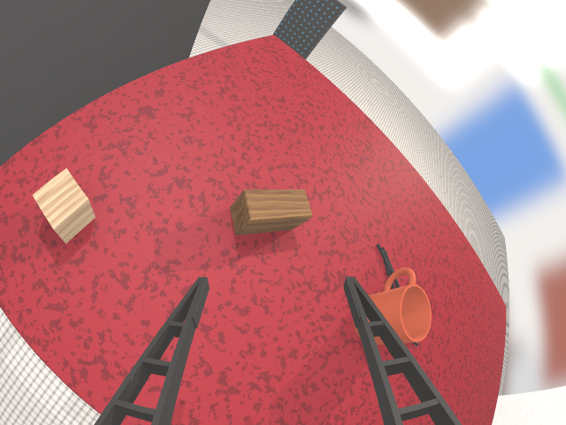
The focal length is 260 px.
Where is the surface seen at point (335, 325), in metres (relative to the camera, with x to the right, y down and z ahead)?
(0.066, 0.142, 0.300)

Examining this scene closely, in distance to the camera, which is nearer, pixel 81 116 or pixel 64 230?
pixel 64 230

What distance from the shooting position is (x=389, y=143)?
22.33 inches

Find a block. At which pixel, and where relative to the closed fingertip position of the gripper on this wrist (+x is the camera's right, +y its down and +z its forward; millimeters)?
[270,211], offset (-10, -33, 153)

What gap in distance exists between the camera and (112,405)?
0.048 m

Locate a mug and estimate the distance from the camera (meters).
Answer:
(410,308), 0.312 meters

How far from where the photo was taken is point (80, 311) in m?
0.173

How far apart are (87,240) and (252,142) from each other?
0.808 feet

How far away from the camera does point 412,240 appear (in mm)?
457

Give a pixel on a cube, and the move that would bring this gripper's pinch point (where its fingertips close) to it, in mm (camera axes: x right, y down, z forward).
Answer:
[65,205], offset (-183, -37, 55)

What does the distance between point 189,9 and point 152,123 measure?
49.0 centimetres

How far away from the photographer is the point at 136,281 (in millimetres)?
213

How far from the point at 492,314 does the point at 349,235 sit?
641 mm

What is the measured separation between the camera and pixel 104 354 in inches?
6.66

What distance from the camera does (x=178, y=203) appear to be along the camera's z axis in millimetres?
266

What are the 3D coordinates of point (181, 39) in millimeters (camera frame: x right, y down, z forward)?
(-295, -504, 597)

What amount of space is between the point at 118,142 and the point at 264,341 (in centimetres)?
28.0

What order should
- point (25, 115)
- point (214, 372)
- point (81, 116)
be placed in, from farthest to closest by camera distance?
point (25, 115) → point (81, 116) → point (214, 372)

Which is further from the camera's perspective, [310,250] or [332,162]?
[332,162]

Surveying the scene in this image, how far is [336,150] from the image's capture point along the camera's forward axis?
44.2 centimetres
